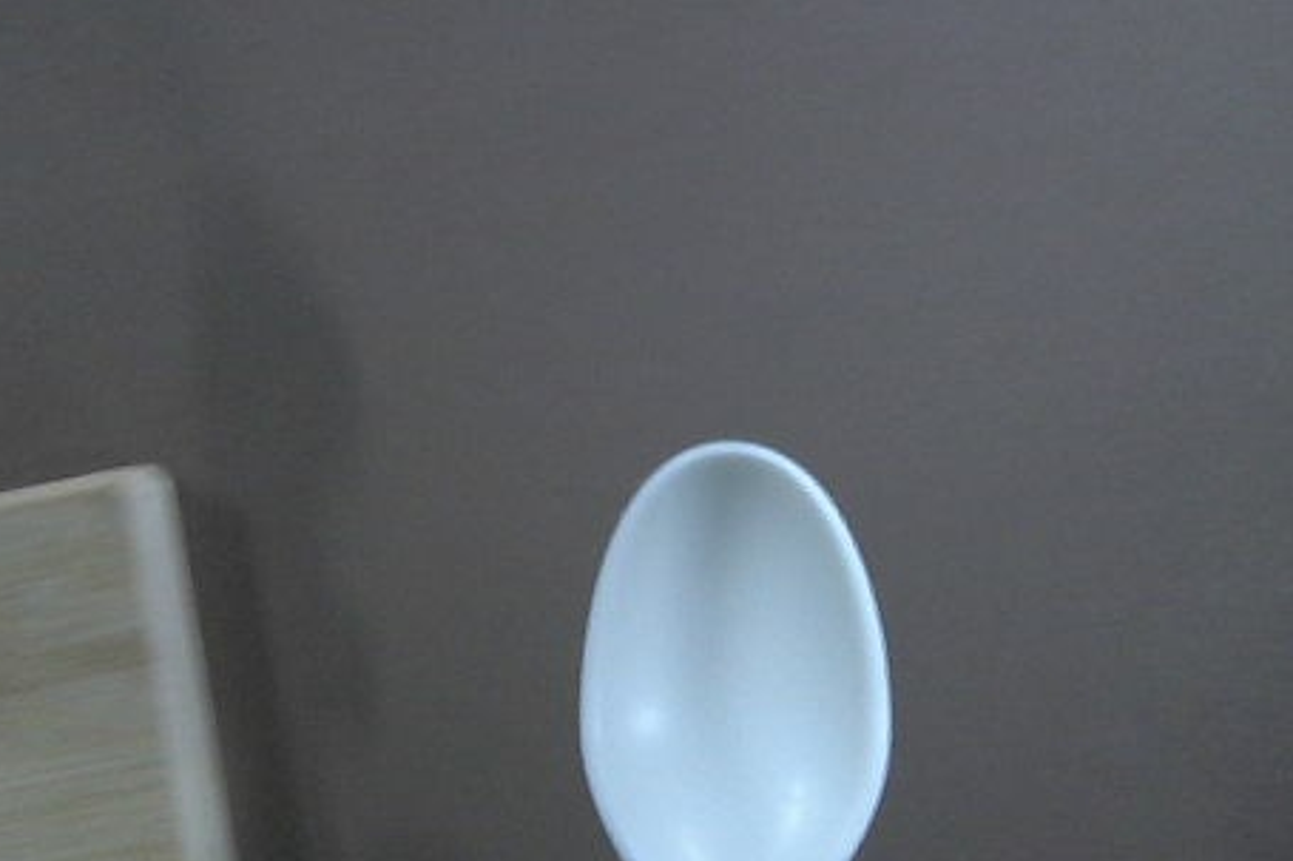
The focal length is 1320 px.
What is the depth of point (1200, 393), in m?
0.264
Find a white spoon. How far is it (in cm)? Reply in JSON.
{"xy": [734, 674], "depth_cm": 15.7}
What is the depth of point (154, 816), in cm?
23.6
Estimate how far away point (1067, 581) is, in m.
0.263
